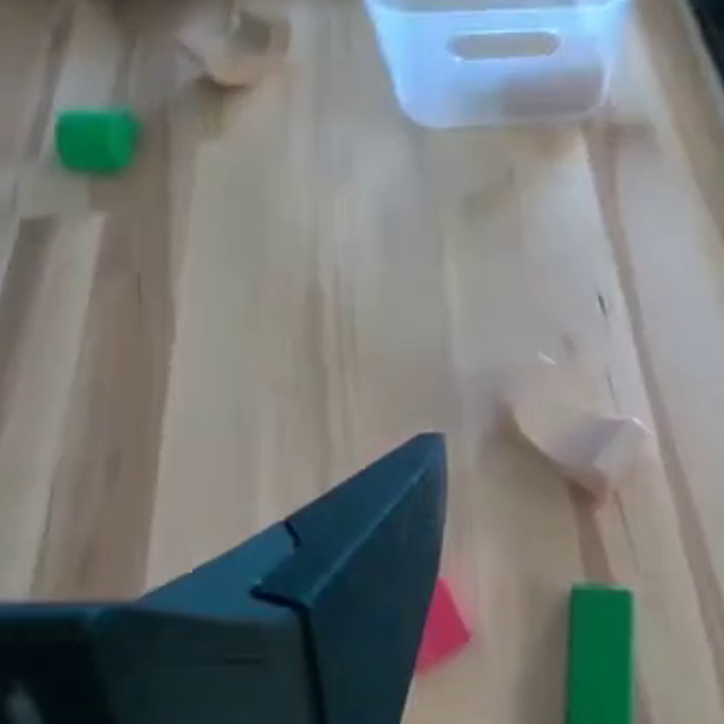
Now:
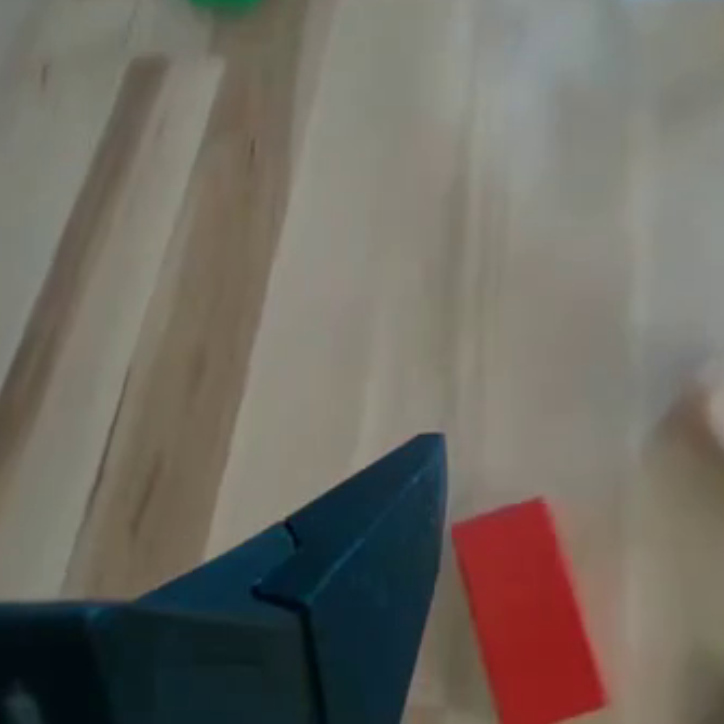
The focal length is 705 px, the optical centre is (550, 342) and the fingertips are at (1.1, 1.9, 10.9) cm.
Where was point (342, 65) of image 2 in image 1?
[206, 208]
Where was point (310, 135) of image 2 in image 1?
[186, 265]
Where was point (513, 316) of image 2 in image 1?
[366, 377]
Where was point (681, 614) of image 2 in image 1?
[518, 565]
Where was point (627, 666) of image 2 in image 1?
[483, 609]
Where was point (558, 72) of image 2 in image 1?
[381, 191]
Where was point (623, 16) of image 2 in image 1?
[427, 143]
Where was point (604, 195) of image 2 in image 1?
[425, 279]
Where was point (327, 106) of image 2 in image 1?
[198, 241]
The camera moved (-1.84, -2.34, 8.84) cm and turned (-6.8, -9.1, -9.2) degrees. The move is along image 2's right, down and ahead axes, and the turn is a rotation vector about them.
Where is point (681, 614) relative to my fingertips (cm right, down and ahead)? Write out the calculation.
In image 1: (518, 565)
Lens distortion: small
Without the rotation = (518, 565) rotated by (6.8, 9.1, 9.2) degrees = (601, 478)
Shift in y = 478 - 614 = -136 px
Pixels from centre = 478 - 342 = 136 px
Depth = (focal length × move down - pixels from centre × move ahead) / shift = (705 × (-2.34) - 136 × 8.84) / (-136) = (-1649.7 - 1202.24) / (-136) = -2851.94 / (-136) = 21.0 cm
Right of the camera = (x - centre x) × depth / focal length = (681 - 550) × 21.0 / 705 = 3.9 cm
Down from the camera = (y - centre y) × depth / focal length = (614 - 342) × 21.0 / 705 = 8.1 cm
From the fingertips = (right, down, depth) - fingertips = (3.9, 8.1, 21.0) - (1.1, 1.9, 10.9) = (2.8, 6.2, 10.1) cm
Is that point where the fingertips would close? no
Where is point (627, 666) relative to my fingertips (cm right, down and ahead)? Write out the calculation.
In image 1: (483, 609)
Lens distortion: small
Without the rotation = (483, 609) rotated by (6.8, 9.1, 9.2) degrees = (562, 511)
Shift in y = 511 - 666 = -155 px
Pixels from centre = 511 - 342 = 169 px
Depth = (focal length × move down - pixels from centre × move ahead) / shift = (705 × (-2.34) - 169 × 8.84) / (-155) = (-1649.7 - 1493.96) / (-155) = -3143.66 / (-155) = 20.3 cm
Right of the camera = (x - centre x) × depth / focal length = (627 - 550) × 20.3 / 705 = 2.2 cm
Down from the camera = (y - centre y) × depth / focal length = (666 - 342) × 20.3 / 705 = 9.3 cm
From the fingertips = (right, down, depth) - fingertips = (2.2, 9.3, 20.3) - (1.1, 1.9, 10.9) = (1.1, 7.4, 9.4) cm
Is that point where the fingertips would close? no
